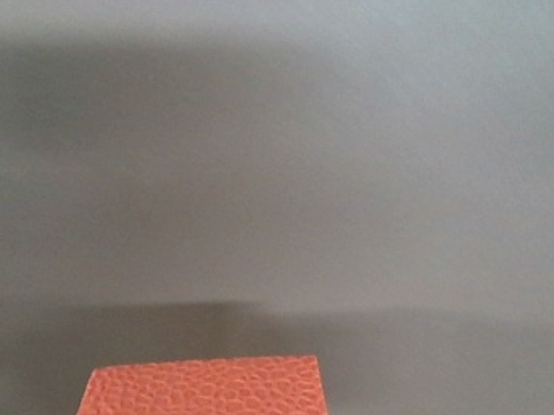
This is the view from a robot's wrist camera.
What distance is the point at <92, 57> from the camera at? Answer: 186 mm or so.
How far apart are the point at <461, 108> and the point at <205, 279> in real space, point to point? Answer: It's about 96 mm.
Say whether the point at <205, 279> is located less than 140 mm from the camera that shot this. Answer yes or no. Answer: No
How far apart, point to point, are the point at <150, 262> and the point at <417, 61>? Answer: The distance is about 103 mm.
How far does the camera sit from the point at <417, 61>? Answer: Approximately 190 mm.
